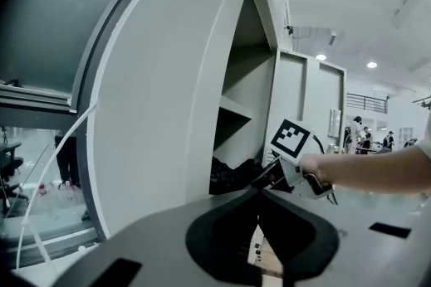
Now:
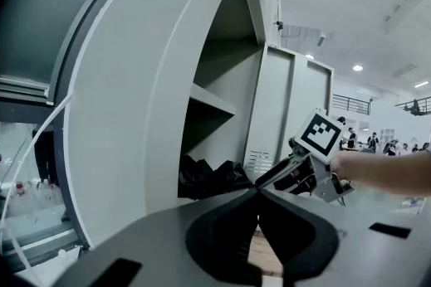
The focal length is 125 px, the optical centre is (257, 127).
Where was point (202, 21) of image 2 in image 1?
[225, 40]
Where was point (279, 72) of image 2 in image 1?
[292, 76]
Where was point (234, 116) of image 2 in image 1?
[251, 120]
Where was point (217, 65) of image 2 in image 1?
[233, 72]
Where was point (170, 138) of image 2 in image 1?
[205, 139]
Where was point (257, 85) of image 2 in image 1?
[272, 90]
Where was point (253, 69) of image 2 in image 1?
[267, 74]
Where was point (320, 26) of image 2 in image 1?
[330, 25]
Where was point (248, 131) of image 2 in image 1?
[265, 134]
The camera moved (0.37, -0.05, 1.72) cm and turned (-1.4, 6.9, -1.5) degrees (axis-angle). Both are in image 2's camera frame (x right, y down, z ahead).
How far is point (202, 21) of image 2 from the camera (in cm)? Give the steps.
In image 1: (225, 40)
Lens distortion: too large to triangulate
Depth by eye ≈ 7.2 cm
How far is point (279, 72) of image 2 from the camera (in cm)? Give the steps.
In image 1: (292, 76)
Lens distortion: small
Without the rotation = (292, 76) rotated by (1.4, -6.9, 1.5) degrees = (278, 75)
Shift in y = 75 − 72 = 3 px, too small to triangulate
Depth by eye ≈ 35.2 cm
